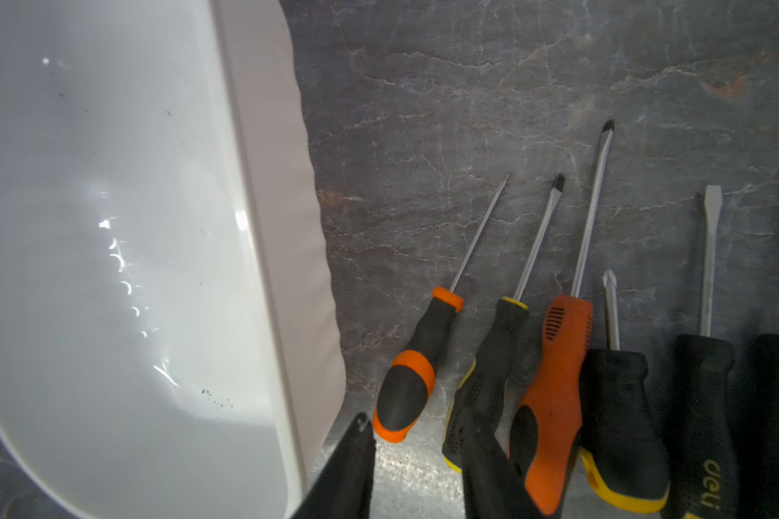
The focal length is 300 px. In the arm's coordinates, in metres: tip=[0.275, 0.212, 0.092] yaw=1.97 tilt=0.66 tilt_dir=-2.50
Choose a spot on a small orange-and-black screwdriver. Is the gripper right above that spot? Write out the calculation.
Small orange-and-black screwdriver: pixel (419, 363)
Spot straight below the gripper: (441, 382)
Gap right in the image ≈ -0.009 m
Gap up in the image ≈ 0.012 m
Image right, in the arm's axes = (cos(yaw), sin(yaw)) = (cos(1.97), sin(1.97)) = (-0.389, 0.921)
Image up, in the arm's axes = (-sin(yaw), cos(yaw)) = (-0.921, -0.389)
Move = gap right · image right + gap up · image up = -0.009 · (-0.389, 0.921) + 0.012 · (-0.921, -0.389) = (-0.008, -0.013) m
Goal = tip + move = (0.275, 0.212) + (-0.008, -0.013) = (0.267, 0.199) m
Length of the move = √((-0.008)² + (-0.013)²) = 0.015 m
Lined up (within 0.02 m)? 0.015 < 0.02, so yes
